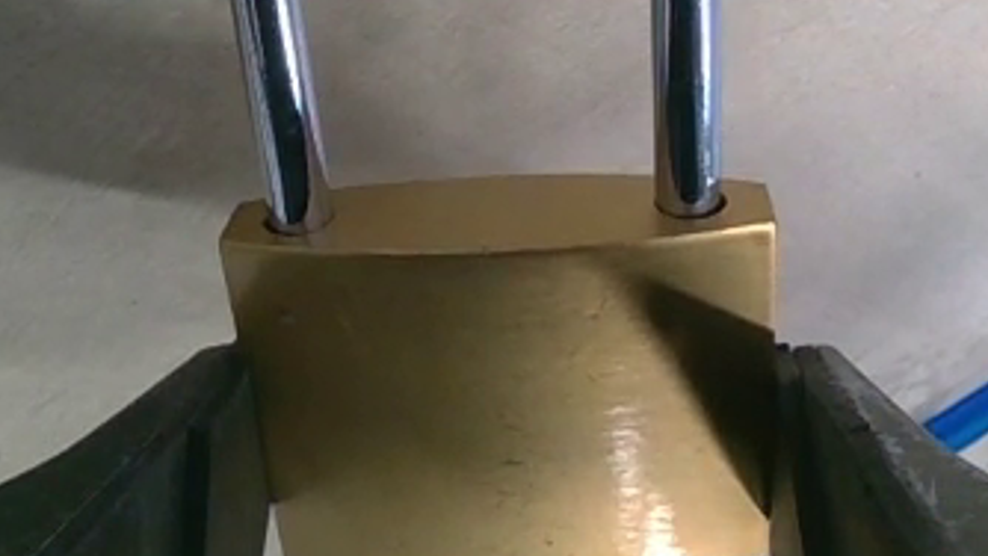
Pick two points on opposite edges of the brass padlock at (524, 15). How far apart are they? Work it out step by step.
Actual size ≈ 4.6 cm
Edge pixels: (241, 30), (716, 6)
Size in the image = √((716 - 241)² + (30 - 6)²) = 476 px
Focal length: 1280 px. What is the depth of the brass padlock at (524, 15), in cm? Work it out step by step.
Distance = focal length × actual size / size in the image = 1280 × 4.6 / 476 = 12.4 cm
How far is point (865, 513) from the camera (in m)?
0.11
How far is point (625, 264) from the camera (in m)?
0.13
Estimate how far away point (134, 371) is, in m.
0.18
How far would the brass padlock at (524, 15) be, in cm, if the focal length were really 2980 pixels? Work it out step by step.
Distance = focal length × actual size / size in the image = 2980 × 4.6 / 476 = 28.8 cm
